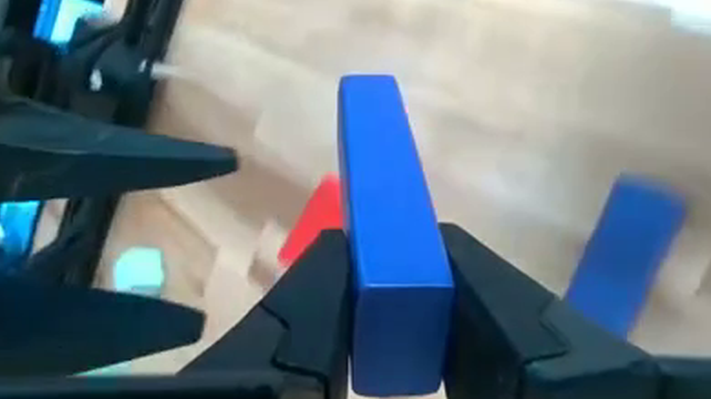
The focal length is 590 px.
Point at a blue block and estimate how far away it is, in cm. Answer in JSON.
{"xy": [403, 283], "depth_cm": 8.2}
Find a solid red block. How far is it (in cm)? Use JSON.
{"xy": [327, 203], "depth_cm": 32.8}
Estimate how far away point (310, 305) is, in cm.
7.4
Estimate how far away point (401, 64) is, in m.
0.342
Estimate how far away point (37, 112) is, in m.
0.160
